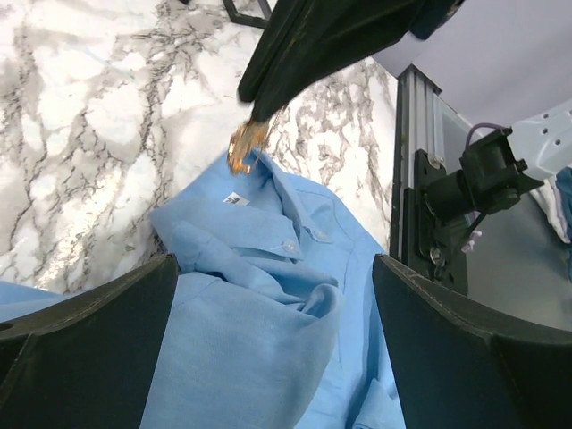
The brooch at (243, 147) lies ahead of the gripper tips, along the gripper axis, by 0.04 m.
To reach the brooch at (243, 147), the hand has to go left.
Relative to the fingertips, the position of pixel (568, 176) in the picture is higher.
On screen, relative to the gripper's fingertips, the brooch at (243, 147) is higher.
